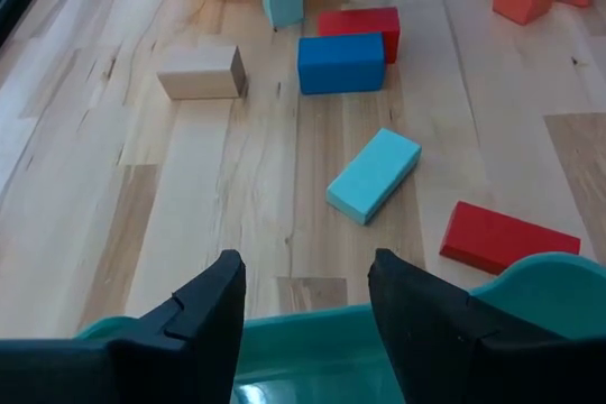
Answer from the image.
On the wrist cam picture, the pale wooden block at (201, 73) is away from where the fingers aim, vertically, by 5.6 cm up.
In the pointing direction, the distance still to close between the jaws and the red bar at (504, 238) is 7.5 cm.
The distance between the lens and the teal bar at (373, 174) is 21.9 cm.
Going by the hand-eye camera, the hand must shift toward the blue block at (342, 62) up.
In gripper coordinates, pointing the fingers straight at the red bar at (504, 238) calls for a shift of 11.1 cm right and 2.5 cm down.
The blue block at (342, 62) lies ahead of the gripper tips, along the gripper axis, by 17.5 cm.
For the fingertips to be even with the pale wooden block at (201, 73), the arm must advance 19.3 cm.
